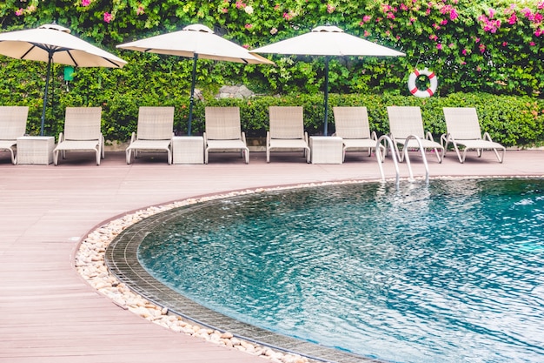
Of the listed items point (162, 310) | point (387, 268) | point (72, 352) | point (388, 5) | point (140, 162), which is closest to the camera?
point (72, 352)

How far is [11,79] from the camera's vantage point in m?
13.0

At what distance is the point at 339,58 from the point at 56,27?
18.2 feet

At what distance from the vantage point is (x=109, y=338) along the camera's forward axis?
369cm

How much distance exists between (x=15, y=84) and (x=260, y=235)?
27.1ft

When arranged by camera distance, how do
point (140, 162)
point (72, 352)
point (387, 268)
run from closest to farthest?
point (72, 352) → point (387, 268) → point (140, 162)

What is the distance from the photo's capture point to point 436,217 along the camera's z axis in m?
7.42

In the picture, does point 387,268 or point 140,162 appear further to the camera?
point 140,162

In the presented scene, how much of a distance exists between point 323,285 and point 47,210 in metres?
3.61

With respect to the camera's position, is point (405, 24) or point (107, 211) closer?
point (107, 211)

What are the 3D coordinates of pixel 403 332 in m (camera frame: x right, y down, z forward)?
(0.76, 0.88, 4.09)

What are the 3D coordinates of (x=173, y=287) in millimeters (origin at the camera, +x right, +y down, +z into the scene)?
(-680, 731, 4859)

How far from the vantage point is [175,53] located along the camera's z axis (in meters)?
11.9

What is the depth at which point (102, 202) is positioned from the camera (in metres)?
7.82

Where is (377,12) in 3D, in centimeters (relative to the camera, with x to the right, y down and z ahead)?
(207, -330, 1382)

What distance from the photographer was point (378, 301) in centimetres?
464

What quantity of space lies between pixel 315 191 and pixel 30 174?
4077mm

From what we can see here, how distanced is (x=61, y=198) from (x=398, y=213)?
381 centimetres

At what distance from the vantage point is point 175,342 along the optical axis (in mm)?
3654

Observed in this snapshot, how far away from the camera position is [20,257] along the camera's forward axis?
5375mm

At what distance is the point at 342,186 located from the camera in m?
9.40

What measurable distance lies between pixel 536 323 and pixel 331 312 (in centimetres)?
124

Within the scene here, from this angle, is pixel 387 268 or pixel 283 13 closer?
pixel 387 268
